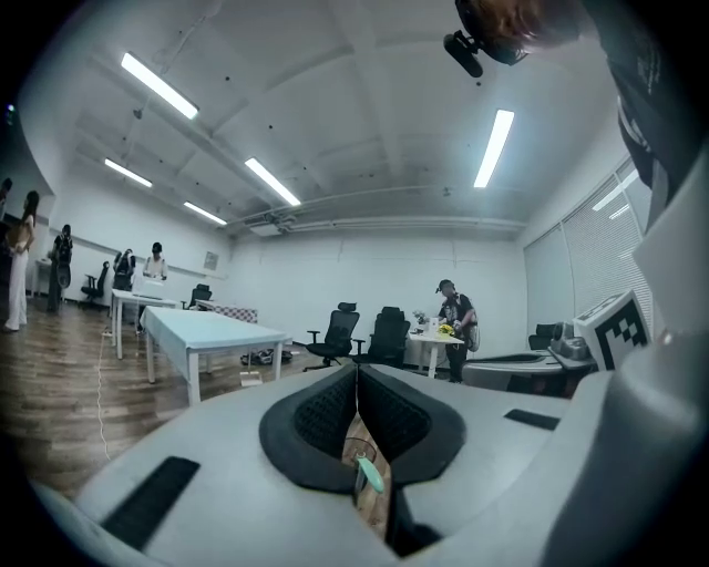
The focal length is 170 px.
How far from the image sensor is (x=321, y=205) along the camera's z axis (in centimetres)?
372.7

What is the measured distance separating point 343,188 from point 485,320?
13.267ft

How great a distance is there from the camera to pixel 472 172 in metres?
2.550

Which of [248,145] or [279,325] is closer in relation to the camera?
[248,145]

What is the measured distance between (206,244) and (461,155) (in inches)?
276.94

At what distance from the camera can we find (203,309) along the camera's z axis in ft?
9.475

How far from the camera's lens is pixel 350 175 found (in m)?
3.155

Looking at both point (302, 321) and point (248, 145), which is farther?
point (302, 321)

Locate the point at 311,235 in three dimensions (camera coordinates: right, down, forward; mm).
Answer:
(-1193, -1256, 4233)

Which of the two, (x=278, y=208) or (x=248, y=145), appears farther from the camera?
(x=278, y=208)

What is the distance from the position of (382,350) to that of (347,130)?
342.8cm

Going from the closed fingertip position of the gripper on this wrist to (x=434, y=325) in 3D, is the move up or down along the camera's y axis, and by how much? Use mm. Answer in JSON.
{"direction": "down", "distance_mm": 515}

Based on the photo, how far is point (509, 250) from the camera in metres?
2.679

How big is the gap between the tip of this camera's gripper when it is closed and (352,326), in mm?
2473

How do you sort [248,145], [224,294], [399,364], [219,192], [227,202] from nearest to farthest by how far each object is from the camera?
1. [399,364]
2. [248,145]
3. [219,192]
4. [227,202]
5. [224,294]

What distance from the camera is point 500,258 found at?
2.720 meters

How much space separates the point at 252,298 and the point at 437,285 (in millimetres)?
4835

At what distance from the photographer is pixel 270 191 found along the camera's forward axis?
3.351 metres

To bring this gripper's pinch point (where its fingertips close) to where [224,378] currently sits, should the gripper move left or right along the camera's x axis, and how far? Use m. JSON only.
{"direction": "left", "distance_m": 1.588}

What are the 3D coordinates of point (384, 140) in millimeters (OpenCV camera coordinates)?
(469, -2415, 2297)

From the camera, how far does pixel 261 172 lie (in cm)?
204.4

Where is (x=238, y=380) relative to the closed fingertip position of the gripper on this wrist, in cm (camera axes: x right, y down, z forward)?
(-141.5, 111.0, 146.7)

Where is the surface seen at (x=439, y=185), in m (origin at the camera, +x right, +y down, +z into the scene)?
(1.272, -1.514, 2.228)

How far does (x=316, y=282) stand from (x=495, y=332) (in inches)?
152.14

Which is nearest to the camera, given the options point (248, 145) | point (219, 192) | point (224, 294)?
point (248, 145)

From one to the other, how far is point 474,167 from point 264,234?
5414mm

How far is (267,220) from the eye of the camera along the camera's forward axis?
3.722 m
